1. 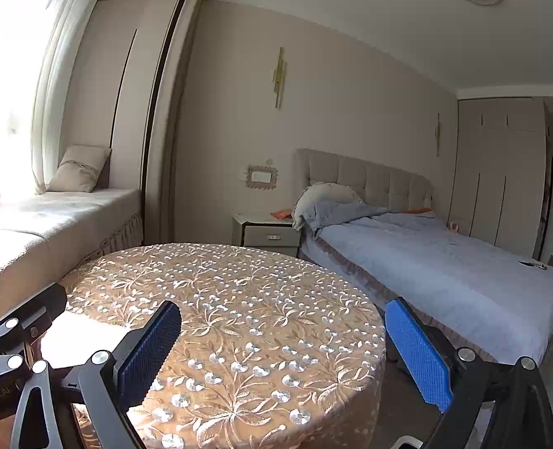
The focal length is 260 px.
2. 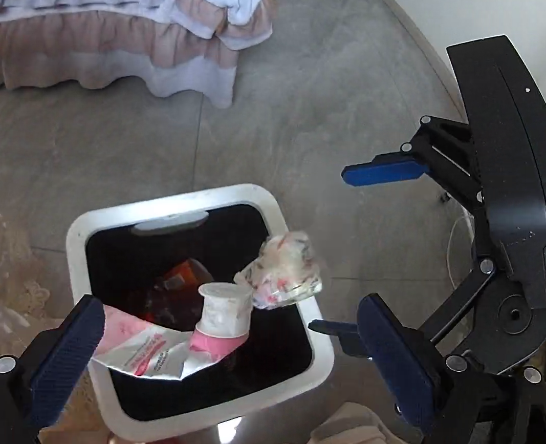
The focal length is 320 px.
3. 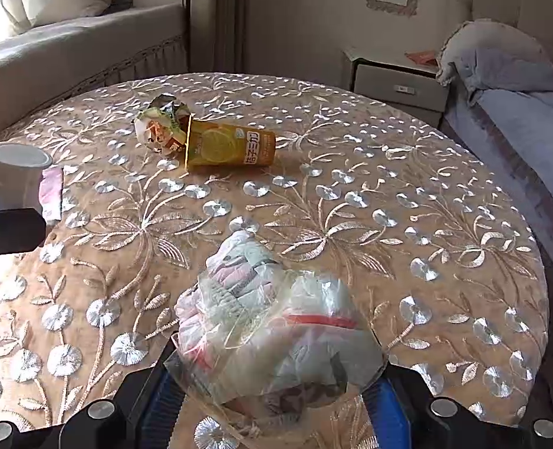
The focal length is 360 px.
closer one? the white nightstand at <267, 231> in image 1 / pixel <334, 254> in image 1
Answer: pixel <334, 254> in image 1
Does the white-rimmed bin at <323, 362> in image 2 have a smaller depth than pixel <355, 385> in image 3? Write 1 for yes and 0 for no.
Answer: 0
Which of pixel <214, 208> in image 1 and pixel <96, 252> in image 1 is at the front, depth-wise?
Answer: pixel <96, 252> in image 1
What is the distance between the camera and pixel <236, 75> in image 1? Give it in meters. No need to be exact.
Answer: about 1.9 m
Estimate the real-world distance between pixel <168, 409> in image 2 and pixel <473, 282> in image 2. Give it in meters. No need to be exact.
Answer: about 0.2 m
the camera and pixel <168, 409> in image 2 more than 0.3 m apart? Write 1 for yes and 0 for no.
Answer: 0
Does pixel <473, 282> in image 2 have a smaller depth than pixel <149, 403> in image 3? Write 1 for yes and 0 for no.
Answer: 0
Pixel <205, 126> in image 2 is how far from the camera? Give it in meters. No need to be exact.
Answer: about 0.7 m
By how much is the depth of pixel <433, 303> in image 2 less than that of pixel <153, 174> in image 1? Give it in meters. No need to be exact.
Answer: 0.8 m
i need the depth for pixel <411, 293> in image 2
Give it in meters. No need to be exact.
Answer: about 0.7 m
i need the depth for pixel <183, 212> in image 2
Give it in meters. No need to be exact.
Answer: about 0.3 m
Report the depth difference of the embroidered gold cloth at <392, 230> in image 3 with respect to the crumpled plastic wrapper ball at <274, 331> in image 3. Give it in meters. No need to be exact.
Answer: about 0.2 m
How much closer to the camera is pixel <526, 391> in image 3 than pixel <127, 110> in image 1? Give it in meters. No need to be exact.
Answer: 1.2 m
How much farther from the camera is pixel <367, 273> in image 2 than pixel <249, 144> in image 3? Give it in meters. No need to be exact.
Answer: 0.3 m
